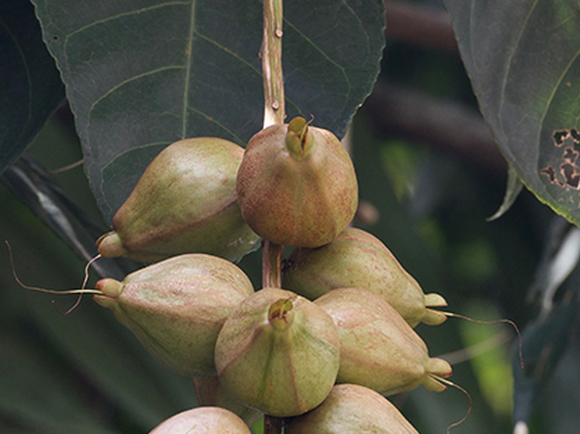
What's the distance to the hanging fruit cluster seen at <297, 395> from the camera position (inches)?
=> 14.3 in
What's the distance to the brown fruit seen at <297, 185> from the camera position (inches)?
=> 14.7 in
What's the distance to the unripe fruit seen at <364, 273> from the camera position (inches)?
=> 15.7 in
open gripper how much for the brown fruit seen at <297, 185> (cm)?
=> 3.5 cm
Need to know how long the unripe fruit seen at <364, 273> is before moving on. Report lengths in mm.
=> 47 mm
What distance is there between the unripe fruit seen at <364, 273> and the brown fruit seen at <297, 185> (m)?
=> 0.039 m
